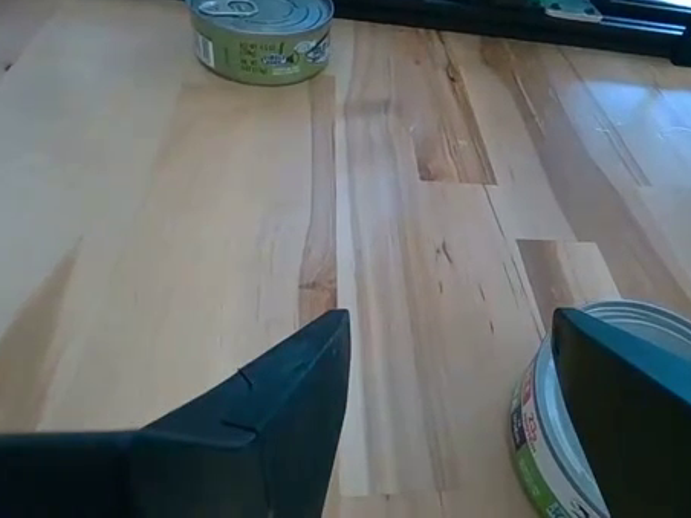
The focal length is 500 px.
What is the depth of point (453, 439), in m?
0.174
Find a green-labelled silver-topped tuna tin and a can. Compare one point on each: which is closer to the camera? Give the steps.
Green-labelled silver-topped tuna tin: pixel (260, 11), depth ≈ 30.2 cm
Can: pixel (552, 469), depth ≈ 14.8 cm
Comparison: 14.8 < 30.2
Closer to the camera: can
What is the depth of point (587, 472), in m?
0.143
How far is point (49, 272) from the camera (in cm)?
19.2
